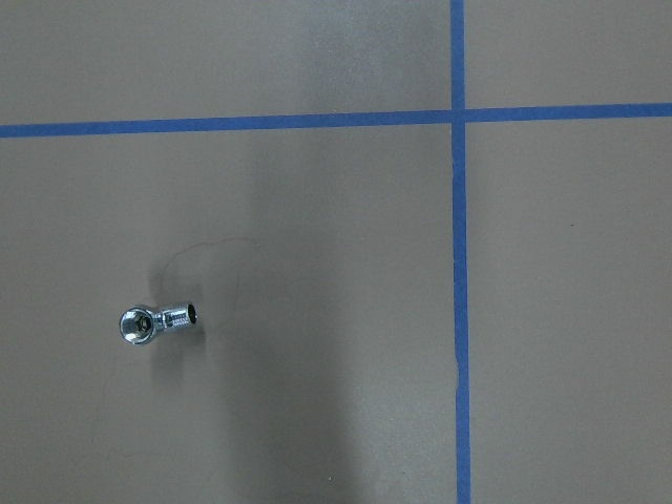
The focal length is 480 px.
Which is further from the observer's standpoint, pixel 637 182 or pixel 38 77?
pixel 38 77

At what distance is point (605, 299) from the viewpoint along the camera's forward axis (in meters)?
0.361

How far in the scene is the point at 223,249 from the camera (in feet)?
1.245

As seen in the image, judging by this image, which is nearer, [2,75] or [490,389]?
[490,389]

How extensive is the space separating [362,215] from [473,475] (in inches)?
8.36

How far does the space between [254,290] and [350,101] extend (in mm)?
165

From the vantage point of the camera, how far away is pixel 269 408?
374mm

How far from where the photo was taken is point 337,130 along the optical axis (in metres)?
0.376

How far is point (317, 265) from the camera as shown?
0.375m

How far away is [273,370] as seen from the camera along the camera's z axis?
1.228 ft

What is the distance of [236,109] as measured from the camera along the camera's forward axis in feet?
1.251

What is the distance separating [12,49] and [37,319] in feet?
0.725

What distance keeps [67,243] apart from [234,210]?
137 mm

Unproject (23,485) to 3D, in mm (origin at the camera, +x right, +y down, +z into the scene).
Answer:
(-249, 187, 383)

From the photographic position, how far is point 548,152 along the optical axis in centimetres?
36.6

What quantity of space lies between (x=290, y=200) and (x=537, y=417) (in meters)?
0.249

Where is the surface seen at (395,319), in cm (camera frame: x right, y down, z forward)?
(4.5, 5.3, 37.0)

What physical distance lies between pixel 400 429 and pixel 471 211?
175 mm

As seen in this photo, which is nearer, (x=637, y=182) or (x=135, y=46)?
(x=637, y=182)

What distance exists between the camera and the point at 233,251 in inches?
14.91

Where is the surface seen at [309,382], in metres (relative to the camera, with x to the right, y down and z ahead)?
(-0.021, 0.102, 0.373)
